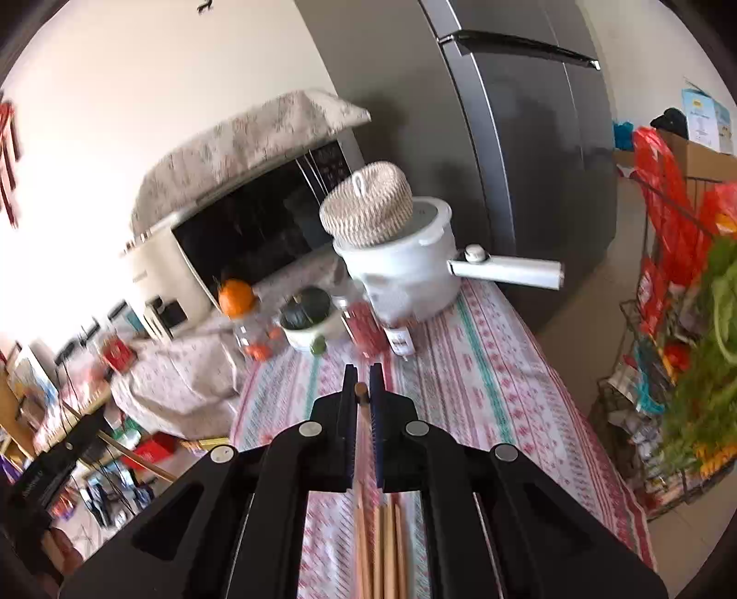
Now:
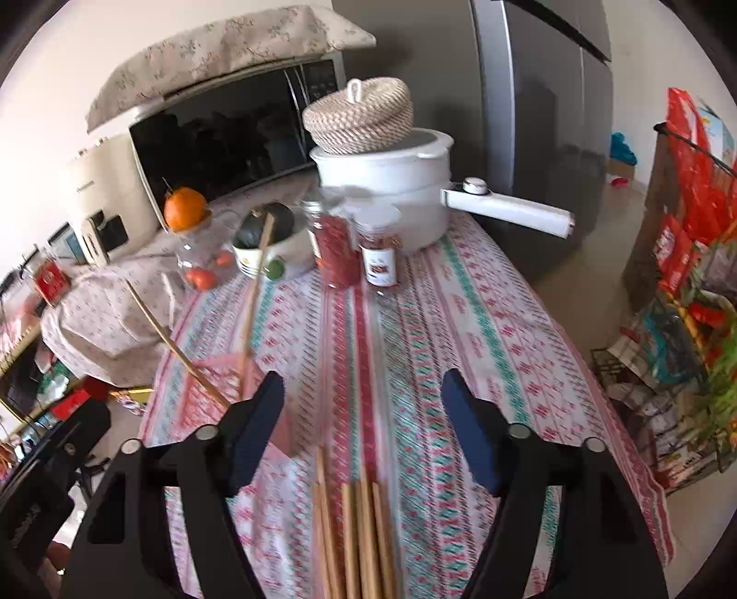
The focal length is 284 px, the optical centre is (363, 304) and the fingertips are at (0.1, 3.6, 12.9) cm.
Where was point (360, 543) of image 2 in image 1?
[385, 547]
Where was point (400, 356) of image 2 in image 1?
[419, 411]
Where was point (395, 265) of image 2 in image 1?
[411, 338]
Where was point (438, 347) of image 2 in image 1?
[448, 402]
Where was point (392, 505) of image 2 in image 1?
[409, 521]
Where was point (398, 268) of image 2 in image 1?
[416, 338]
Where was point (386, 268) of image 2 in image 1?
[404, 342]
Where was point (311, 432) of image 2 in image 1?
[354, 473]
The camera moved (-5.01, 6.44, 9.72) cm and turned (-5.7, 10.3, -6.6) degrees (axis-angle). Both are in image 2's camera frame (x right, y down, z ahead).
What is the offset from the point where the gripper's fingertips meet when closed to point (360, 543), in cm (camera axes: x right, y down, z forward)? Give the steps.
In image 1: (385, 547)
Lens distortion: large, but it has little effect on this depth
With the camera's turn undone = (385, 547) rotated by (5.7, -10.3, 6.6) degrees = (309, 502)
Shift in x = 309 - 360 = -51 px
Pixels from centre = 309 - 363 = -54 px
Depth = (focal length * move right - pixels from centre * move ahead) / shift = (284 * (-5.01) - (-54) * 9.72) / (-51) = (-1422.84 - (-524.88)) / (-51) = -897.96 / (-51) = 17.6 cm
Right of the camera ~ -0.2 cm
Down from the camera ~ 20.1 cm
From the fingertips = (right, down, depth) - fingertips = (-0.2, 20.1, 17.6) - (0.1, 3.6, 12.9) = (-0.3, 16.5, 4.7) cm
Would the fingertips close on that exact spot? no
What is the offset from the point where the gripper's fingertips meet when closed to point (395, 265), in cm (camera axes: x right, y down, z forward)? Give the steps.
In image 1: (411, 338)
Lens distortion: small
With the camera's turn undone = (411, 338) rotated by (5.7, -10.3, 6.6) degrees = (357, 312)
Shift in y = 312 - 265 = 47 px
Pixels from centre = 312 - 304 = 8 px
Depth = (focal length * move down - pixels from centre * move ahead) / shift = (284 * 6.44 - 8 * 9.72) / 47 = (1828.96 - 77.76) / 47 = 1751.2 / 47 = 37.3 cm
Right of the camera = (x - centre x) * depth / focal length = (395 - 363) * 37.3 / 284 = 4.2 cm
Down from the camera = (y - centre y) * depth / focal length = (265 - 304) * 37.3 / 284 = -5.1 cm
From the fingertips = (right, down, depth) - fingertips = (4.2, -5.1, 37.3) - (0.1, 3.6, 12.9) = (4.1, -8.7, 24.4) cm
Would the fingertips close on that exact spot? no
